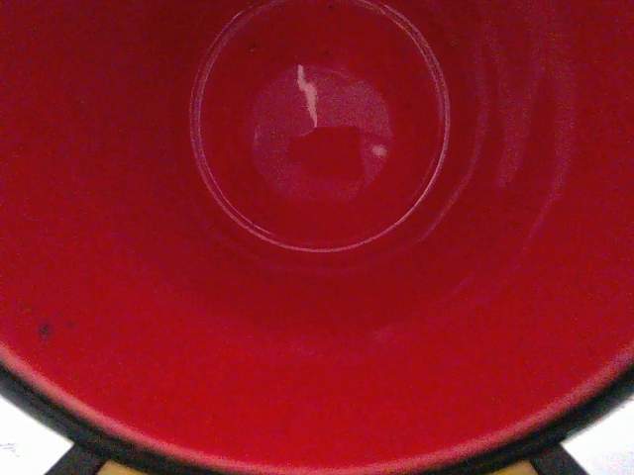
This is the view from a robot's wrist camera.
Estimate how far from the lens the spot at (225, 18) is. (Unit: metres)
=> That's 0.120 metres.
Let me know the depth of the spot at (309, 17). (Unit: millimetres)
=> Roughly 126 millimetres.
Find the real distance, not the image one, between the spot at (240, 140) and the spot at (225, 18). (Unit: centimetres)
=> About 3.7 centimetres, straight-line.
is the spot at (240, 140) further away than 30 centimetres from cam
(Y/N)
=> N.
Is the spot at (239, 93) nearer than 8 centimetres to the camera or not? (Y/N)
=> N.
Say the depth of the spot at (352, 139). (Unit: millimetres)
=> The camera is 128 millimetres from the spot at (352, 139).
